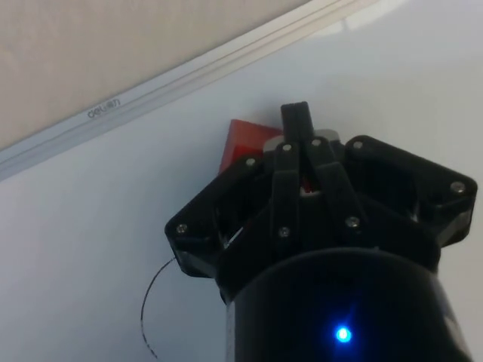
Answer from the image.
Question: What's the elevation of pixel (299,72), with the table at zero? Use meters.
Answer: Its height is 0.000 meters.

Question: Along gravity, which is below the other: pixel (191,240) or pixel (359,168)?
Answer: Pixel (359,168) is lower.

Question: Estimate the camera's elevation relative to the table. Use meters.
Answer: It's 0.274 meters up.

